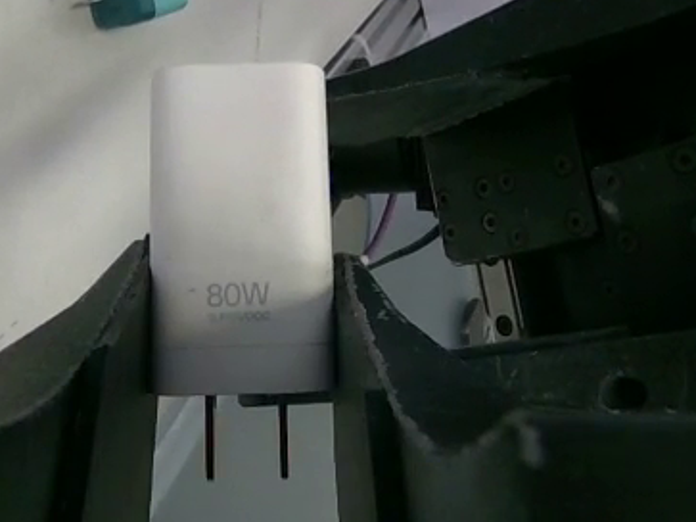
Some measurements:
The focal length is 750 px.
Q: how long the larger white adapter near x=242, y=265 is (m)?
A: about 0.055 meters
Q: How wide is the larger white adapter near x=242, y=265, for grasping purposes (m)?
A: about 0.031 meters
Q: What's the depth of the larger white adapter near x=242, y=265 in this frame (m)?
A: about 0.124 meters
